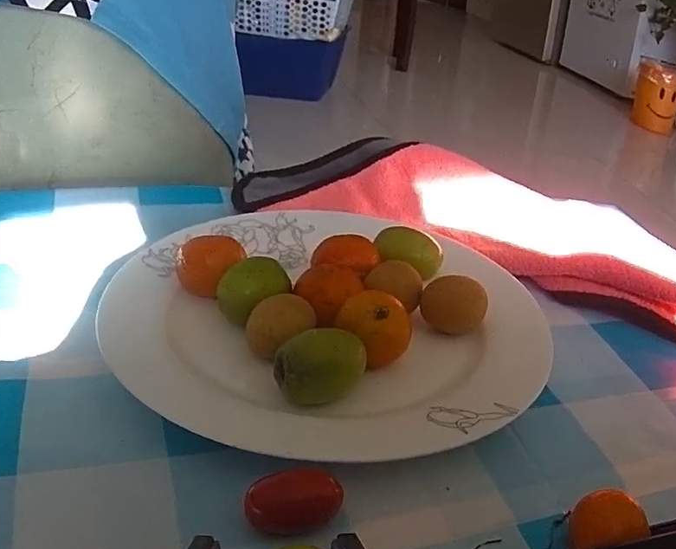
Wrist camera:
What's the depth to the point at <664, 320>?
Roughly 33.1 centimeters

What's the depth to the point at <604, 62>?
Roughly 264.7 centimeters

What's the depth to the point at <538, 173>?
Roughly 159.7 centimeters

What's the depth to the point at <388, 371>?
Roughly 26.7 centimeters

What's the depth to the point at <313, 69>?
Roughly 180.9 centimeters

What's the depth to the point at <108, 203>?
Roughly 40.5 centimeters

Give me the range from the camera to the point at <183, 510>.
Roughly 20.0 centimeters

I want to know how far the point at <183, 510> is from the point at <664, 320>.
Roughly 27.6 centimeters

